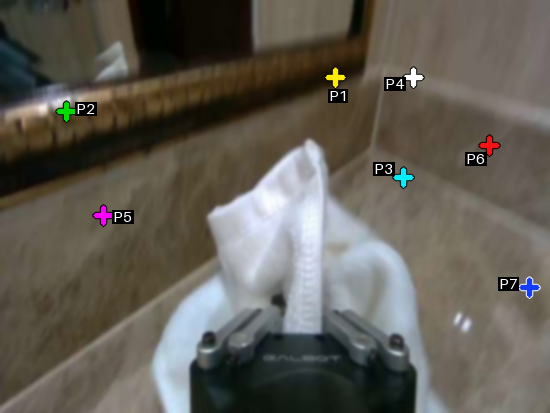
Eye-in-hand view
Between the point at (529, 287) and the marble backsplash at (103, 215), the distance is 0.477 m.
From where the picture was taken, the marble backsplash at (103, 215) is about 0.230 m away.
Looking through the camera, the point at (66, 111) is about 0.186 m away.
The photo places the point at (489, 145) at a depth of 0.424 m.
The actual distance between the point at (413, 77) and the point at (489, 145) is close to 0.143 m.
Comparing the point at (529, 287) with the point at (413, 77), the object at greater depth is the point at (413, 77).
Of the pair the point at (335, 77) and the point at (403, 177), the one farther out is the point at (403, 177).
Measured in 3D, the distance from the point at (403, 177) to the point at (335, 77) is 0.205 m.
